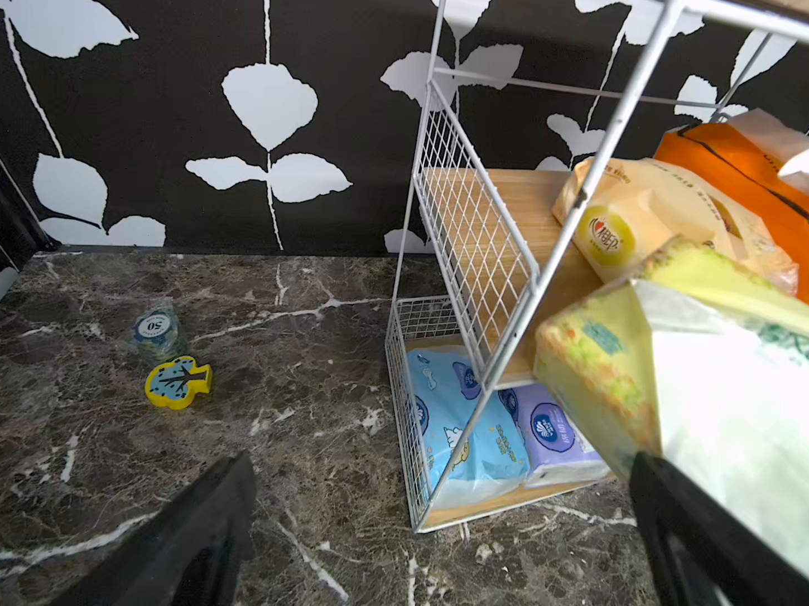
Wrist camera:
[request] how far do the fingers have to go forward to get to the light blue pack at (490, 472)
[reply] 6.2 inches
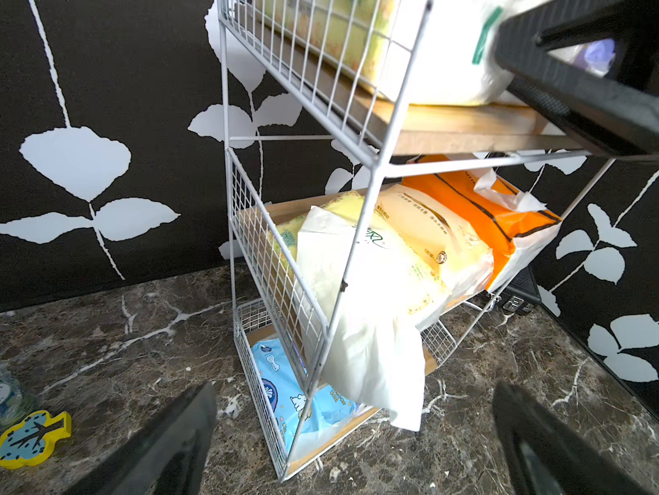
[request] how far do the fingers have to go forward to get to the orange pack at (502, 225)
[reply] 7.3 inches
